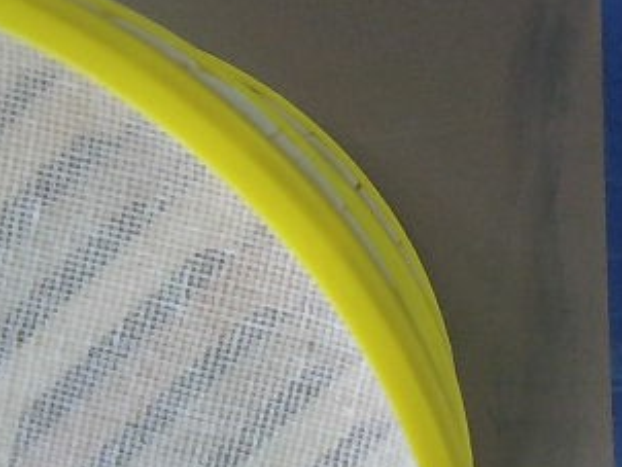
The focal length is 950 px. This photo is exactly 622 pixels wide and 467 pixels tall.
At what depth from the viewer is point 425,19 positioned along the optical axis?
0.248 metres

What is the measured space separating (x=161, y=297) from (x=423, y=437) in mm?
55

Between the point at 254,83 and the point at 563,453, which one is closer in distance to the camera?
the point at 254,83

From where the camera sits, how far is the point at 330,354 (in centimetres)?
16.0

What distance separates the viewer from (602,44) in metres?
0.244

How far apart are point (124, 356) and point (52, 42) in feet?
0.198

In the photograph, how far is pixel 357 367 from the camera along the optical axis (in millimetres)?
159

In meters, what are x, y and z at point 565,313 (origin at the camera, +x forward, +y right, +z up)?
(0.253, 0.069, -0.022)

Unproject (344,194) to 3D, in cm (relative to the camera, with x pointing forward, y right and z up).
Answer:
(15.6, 0.6, 0.6)

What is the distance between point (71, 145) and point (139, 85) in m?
0.036

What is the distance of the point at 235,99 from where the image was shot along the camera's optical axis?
0.141 m

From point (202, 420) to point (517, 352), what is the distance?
0.115 meters

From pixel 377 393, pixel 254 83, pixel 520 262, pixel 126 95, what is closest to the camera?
pixel 126 95

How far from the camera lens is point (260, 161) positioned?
13.0 centimetres

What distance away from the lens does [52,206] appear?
0.540 ft

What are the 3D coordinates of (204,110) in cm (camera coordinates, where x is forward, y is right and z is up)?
(13.0, -1.4, 1.7)

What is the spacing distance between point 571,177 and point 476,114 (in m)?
0.030

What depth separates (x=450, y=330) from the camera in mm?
256

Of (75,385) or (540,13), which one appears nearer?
(75,385)

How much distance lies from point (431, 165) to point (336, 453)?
10.9 centimetres

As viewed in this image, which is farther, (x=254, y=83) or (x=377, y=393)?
(x=254, y=83)

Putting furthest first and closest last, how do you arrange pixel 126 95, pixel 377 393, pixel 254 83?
pixel 254 83, pixel 377 393, pixel 126 95

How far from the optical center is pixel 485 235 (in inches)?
9.94
